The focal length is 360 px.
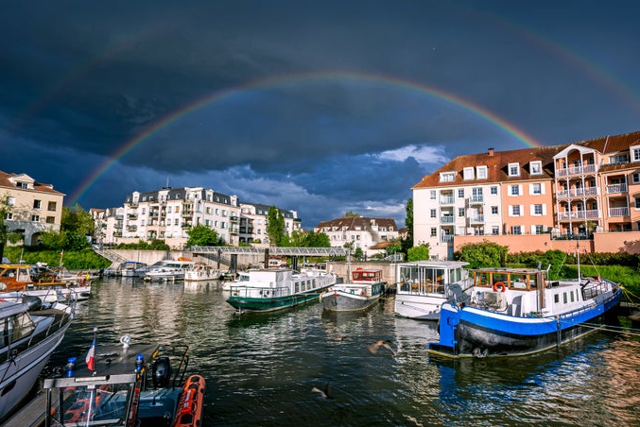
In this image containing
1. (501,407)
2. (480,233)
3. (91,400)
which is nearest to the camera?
(91,400)

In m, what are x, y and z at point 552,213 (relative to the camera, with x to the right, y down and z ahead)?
(34.85, 0.09, 52.94)

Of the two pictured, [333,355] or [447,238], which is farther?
[447,238]

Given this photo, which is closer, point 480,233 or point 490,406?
point 490,406

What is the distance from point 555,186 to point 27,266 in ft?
228

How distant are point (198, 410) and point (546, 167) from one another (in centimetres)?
6114

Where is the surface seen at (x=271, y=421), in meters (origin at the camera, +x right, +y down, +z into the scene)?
(-1.72, 7.48, 13.05)

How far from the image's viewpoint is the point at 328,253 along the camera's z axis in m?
72.5

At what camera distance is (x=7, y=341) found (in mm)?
13959

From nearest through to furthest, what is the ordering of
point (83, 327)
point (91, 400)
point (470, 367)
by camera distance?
point (91, 400) → point (470, 367) → point (83, 327)

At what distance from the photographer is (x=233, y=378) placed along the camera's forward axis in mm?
17339

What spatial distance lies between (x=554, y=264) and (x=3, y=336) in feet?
168

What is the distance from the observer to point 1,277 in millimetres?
38587

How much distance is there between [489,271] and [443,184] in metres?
37.9

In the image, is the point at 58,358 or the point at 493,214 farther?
the point at 493,214

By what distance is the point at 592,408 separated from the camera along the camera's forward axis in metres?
14.0

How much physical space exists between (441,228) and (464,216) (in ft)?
14.0

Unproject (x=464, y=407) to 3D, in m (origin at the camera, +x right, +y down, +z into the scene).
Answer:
(5.81, 7.79, 14.37)

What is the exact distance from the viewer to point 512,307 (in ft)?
76.7

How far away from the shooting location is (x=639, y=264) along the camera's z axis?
122ft

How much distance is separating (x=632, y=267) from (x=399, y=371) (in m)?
36.2

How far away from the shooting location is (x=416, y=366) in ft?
63.4

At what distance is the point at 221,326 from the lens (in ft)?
96.7
